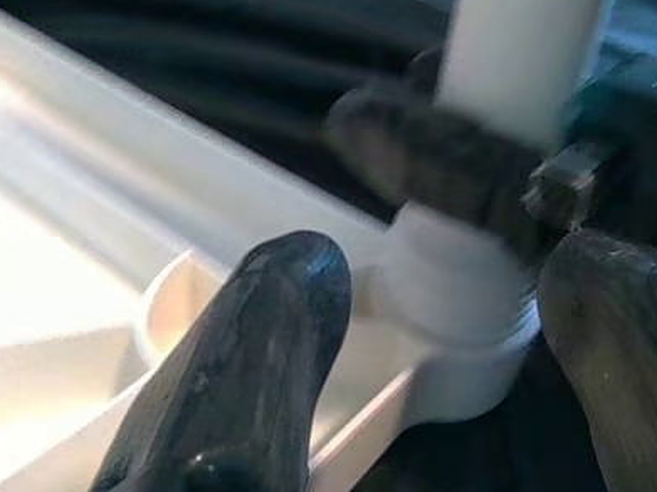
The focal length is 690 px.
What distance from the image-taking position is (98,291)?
0.23 metres

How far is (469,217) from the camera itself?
15.9 cm

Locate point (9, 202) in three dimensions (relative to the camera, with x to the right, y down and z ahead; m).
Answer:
(-0.119, -0.017, 0.263)

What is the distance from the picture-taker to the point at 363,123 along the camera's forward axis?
165mm

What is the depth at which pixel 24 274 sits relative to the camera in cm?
23.2

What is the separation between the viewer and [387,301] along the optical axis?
0.20 metres

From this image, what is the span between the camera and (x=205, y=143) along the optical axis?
249 mm

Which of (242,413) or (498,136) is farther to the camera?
(498,136)

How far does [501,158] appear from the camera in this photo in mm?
149

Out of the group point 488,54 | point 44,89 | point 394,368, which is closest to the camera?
point 488,54

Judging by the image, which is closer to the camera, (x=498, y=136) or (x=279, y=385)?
(x=279, y=385)

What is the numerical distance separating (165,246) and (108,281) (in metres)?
0.03

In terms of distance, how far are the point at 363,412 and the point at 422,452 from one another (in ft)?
0.12

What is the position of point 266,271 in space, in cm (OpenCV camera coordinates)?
(-0.7, 0.3, 8.1)

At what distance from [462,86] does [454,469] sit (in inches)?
4.38

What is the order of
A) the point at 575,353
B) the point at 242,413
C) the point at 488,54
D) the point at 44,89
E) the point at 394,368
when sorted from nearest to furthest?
the point at 242,413, the point at 575,353, the point at 488,54, the point at 394,368, the point at 44,89

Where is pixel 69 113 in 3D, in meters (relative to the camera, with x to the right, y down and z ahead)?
(-0.112, -0.058, 0.303)

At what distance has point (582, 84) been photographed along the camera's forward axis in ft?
0.50

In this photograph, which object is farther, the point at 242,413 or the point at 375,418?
the point at 375,418

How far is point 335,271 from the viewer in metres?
0.09

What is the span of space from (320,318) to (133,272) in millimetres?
159

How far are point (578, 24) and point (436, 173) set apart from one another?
4.6cm
